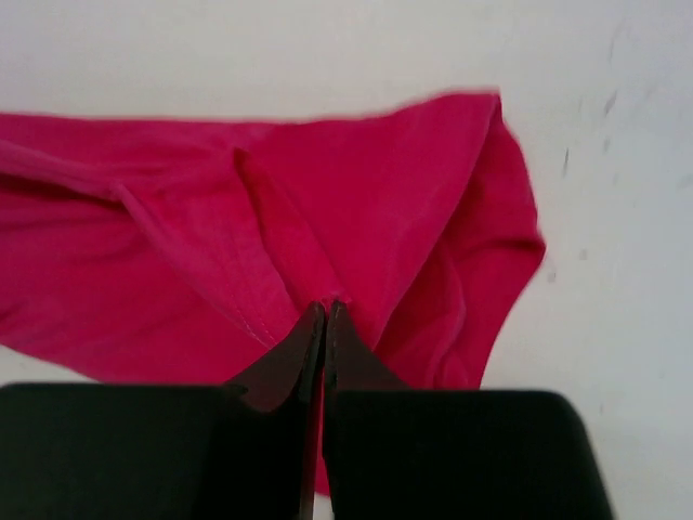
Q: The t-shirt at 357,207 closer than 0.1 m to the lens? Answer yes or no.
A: no
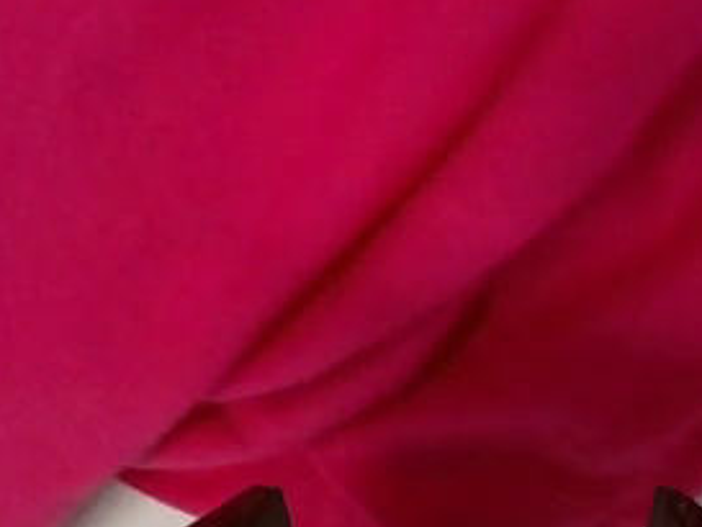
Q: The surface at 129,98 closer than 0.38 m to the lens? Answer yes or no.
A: yes
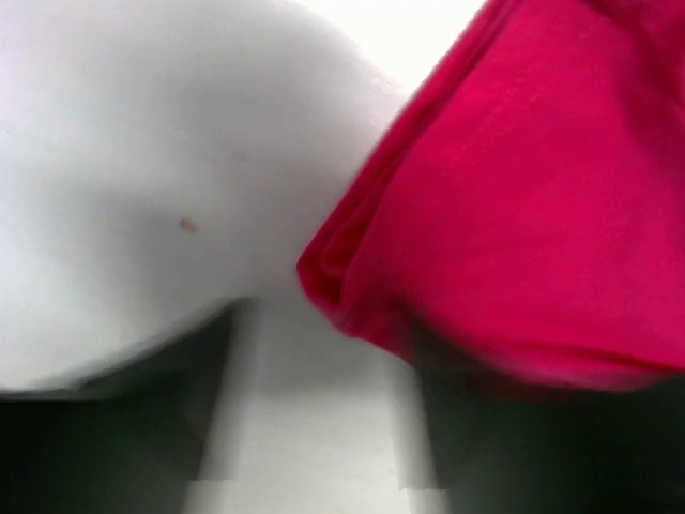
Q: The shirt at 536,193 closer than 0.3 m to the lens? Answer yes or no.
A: yes
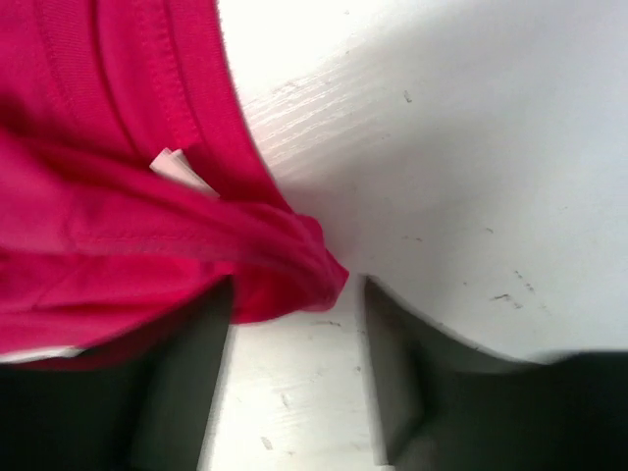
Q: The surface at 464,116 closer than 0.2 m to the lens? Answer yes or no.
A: yes
